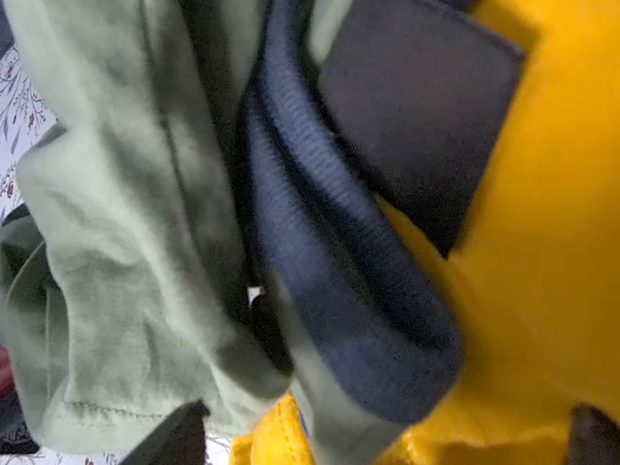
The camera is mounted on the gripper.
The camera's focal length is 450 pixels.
<question>Are the camera and the spot at pixel (430, 52) separated by more than 12 centimetres?</question>
<answer>No</answer>
<question>Okay, the spot at pixel (608, 64) versus the spot at pixel (313, 163): which one's closer to the camera?</question>
<answer>spot at pixel (608, 64)</answer>
<question>If I'm looking through this camera, how far away is the spot at pixel (429, 146)? Report lengths in cm.</question>
<answer>8.0</answer>
<question>Of the spot at pixel (495, 160) and the spot at pixel (268, 37), is the latter farther from the camera?</question>
<answer>Yes</answer>
